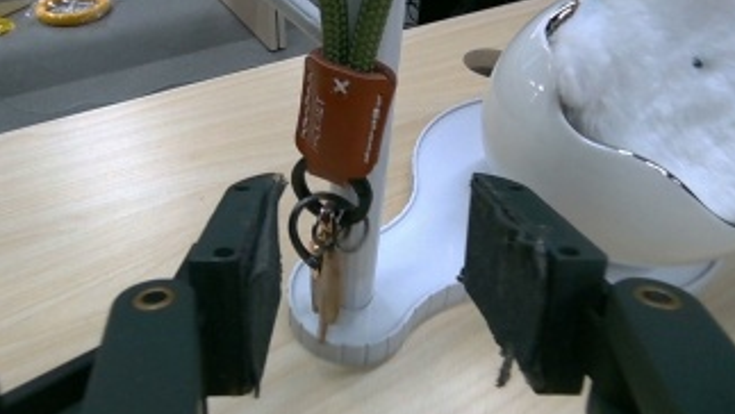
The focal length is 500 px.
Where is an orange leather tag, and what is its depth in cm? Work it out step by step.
Pixel: (347, 94)
Endpoints: (301, 111), (383, 129)
Apparent size = sqrt((383 - 301)**2 + (129 - 111)**2) = 84 px
Real size ~ 2.3 cm
Distance from the camera = focal length * real size / apparent size = 500 * 2.3 / 84 = 13.7 cm
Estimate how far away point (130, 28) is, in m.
1.852
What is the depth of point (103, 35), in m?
1.804
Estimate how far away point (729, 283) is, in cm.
24.5
